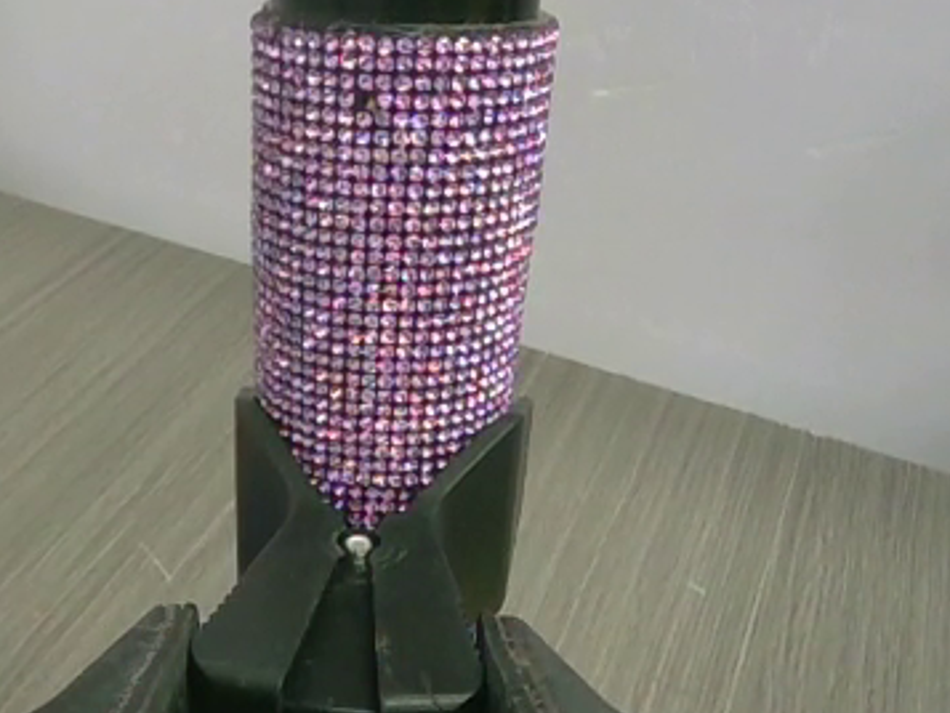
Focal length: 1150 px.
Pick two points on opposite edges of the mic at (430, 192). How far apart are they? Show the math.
Actual span ~ 3.8 cm
Endpoints: (254, 192), (538, 192)
Apparent span = 538 - 254 = 284 px
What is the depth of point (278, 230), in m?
0.155
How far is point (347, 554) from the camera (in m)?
0.151
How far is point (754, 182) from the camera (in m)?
0.561
